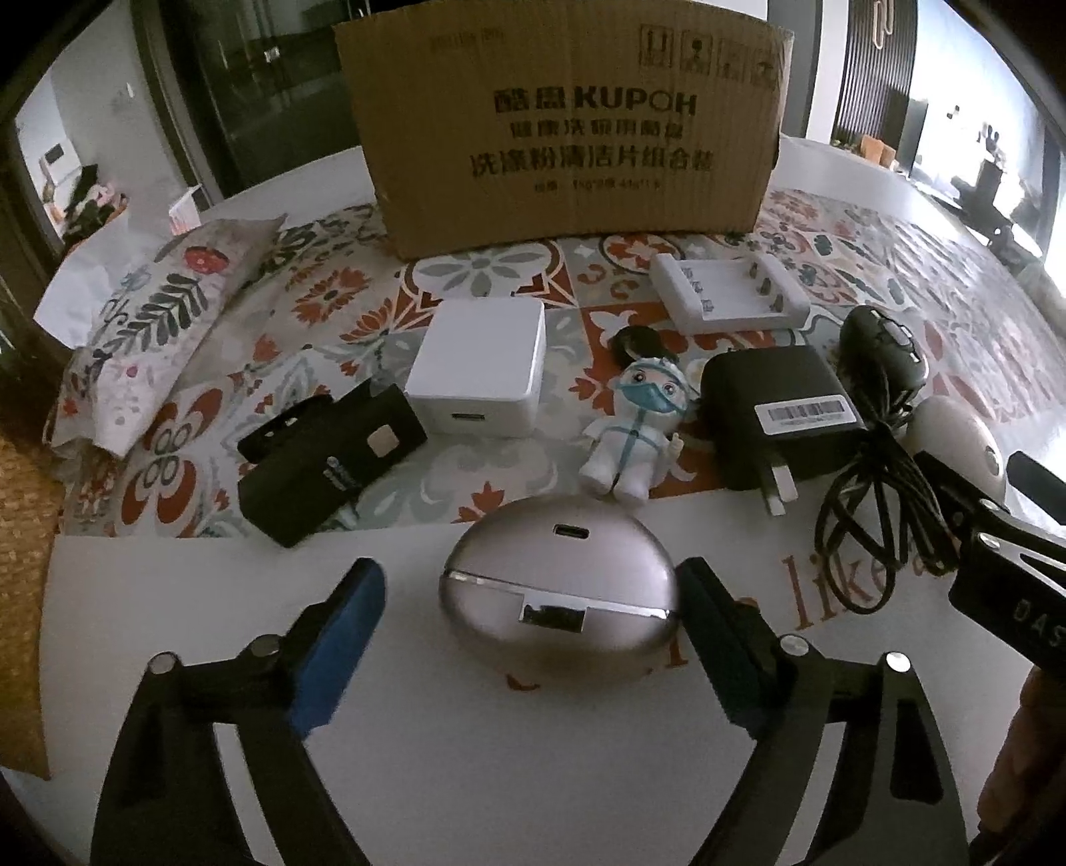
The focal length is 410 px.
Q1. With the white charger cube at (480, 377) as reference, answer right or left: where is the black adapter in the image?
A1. Right

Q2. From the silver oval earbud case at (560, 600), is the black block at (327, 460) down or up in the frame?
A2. Up

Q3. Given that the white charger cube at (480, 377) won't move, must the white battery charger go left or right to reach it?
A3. Left

